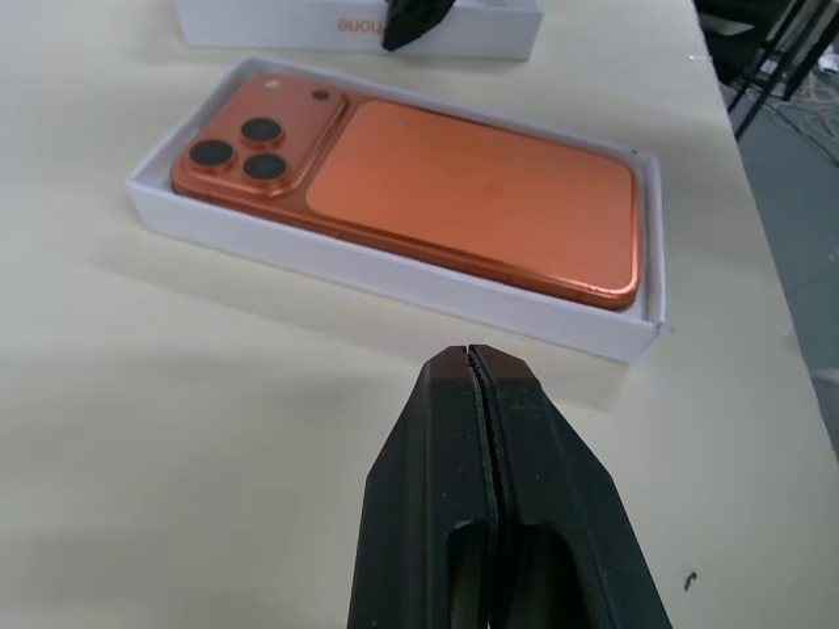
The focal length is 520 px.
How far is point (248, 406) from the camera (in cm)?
13.9
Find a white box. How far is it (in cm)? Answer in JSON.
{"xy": [601, 333], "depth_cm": 15.2}
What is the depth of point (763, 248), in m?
0.20
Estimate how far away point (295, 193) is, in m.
0.16
